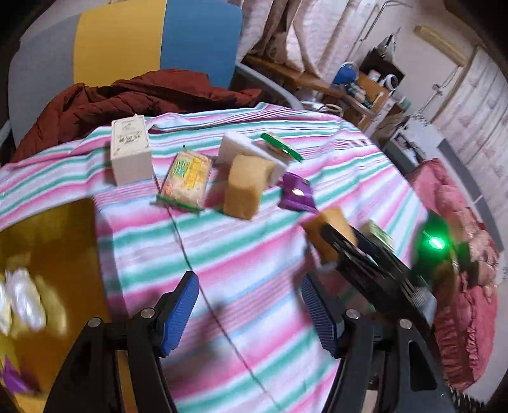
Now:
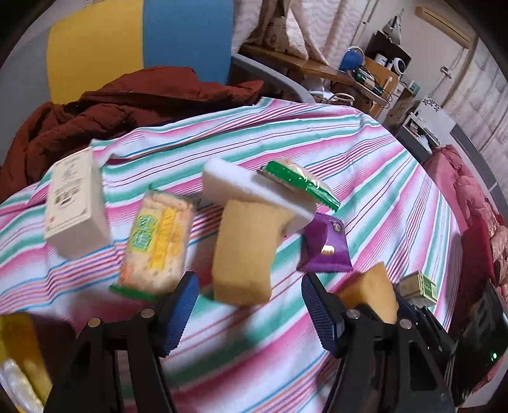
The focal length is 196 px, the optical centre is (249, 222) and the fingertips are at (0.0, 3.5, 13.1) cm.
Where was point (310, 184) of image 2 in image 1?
[287, 147]
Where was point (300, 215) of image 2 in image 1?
[279, 164]
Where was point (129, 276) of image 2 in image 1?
[170, 189]
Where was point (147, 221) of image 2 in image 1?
[183, 162]
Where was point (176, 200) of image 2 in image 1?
[201, 155]
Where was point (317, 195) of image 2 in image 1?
[290, 153]
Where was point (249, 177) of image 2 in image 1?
[250, 142]
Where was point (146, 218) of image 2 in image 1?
[182, 161]
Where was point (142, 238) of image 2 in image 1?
[180, 170]
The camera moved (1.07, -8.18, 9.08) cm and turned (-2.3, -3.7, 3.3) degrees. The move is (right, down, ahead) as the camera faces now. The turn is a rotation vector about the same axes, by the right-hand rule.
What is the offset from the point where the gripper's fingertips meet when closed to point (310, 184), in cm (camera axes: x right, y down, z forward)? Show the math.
Match in image 1: (287, 147)
Lens distortion: too large to triangulate
Depth by eye ≈ 13.7 cm
Right of the camera ≈ 4.5 cm
Down from the camera ≈ -2.8 cm
From the fingertips = (right, down, depth) - fingertips = (4.5, -2.8, 13.7) - (0.0, 3.5, 13.1) = (4.5, -6.3, 0.6) cm
Between the fingers? no
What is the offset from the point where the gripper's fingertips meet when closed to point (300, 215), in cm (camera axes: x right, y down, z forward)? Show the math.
Match in image 1: (279, 164)
Lens distortion: small
Corrected for the turn = (279, 164) rotated by (2.3, 3.7, -3.3) degrees = (289, 153)
Shift in y = 153 - 215 = -62 px
Pixels from centre = 153 - 222 = -69 px
Depth = (focal length × move down - pixels from centre × move ahead) / shift = (196 × (-8.18) - (-69) × 9.08) / (-62) = (-1603.28 - (-626.52)) / (-62) = -976.76 / (-62) = 15.8 cm
Right of the camera = (x - centre x) × depth / focal length = (300 - 249) × 15.8 / 196 = 4.1 cm
Down from the camera = (y - centre y) × depth / focal length = (215 - 222) × 15.8 / 196 = -0.6 cm
From the fingertips = (right, down, depth) - fingertips = (4.1, -0.6, 15.8) - (0.0, 3.5, 13.1) = (4.1, -4.1, 2.7) cm
Between the fingers? no
